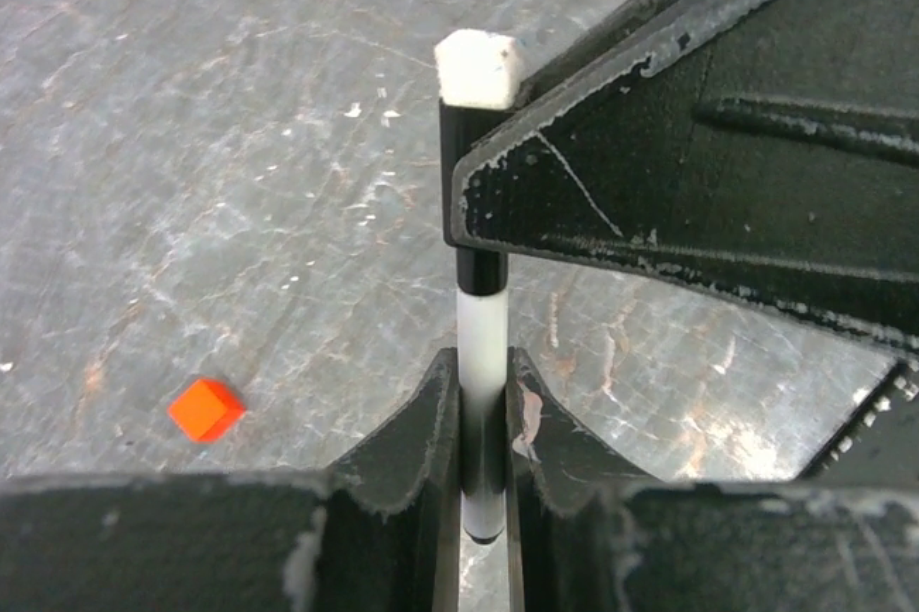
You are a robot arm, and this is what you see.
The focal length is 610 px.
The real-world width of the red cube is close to 34 millimeters.
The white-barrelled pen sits 108 millimeters from the camera.
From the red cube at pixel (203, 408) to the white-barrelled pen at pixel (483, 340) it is 285 millimeters.
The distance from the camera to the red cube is 337 millimeters.
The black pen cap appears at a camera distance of 100 millimeters.
